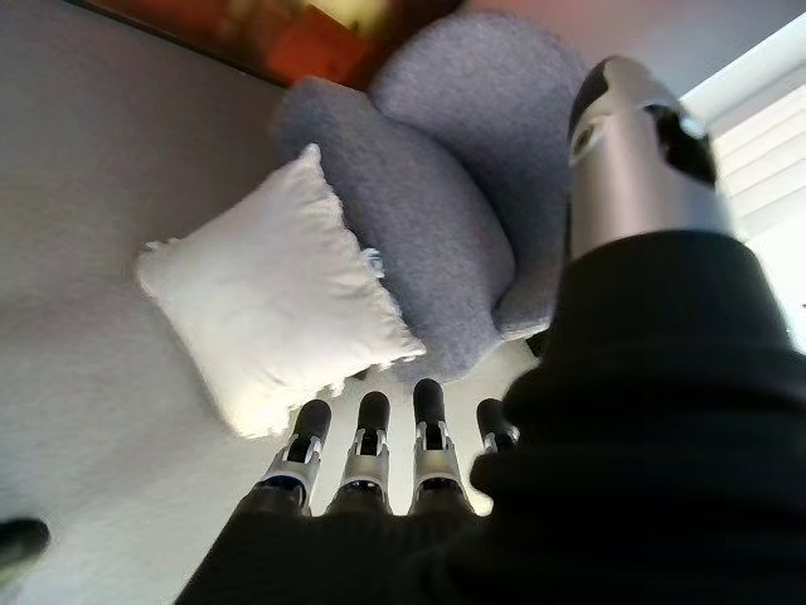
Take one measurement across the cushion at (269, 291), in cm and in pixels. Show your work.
Physical size ≈ 32.7 cm
Edge pixels: (227, 212), (321, 387)
Size in pixels = √((321 − 227)² + (387 − 212)²) = 199 px
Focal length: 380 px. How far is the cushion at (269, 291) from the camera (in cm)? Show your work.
Depth = focal length × physical size / size in pixels = 380 × 32.7 / 199 = 62.4 cm
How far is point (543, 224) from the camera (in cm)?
97.1
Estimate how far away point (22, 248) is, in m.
0.590
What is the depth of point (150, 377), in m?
0.634
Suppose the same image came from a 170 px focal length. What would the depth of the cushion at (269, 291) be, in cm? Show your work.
Depth = focal length × physical size / size in pixels = 170 × 32.7 / 199 = 27.9 cm
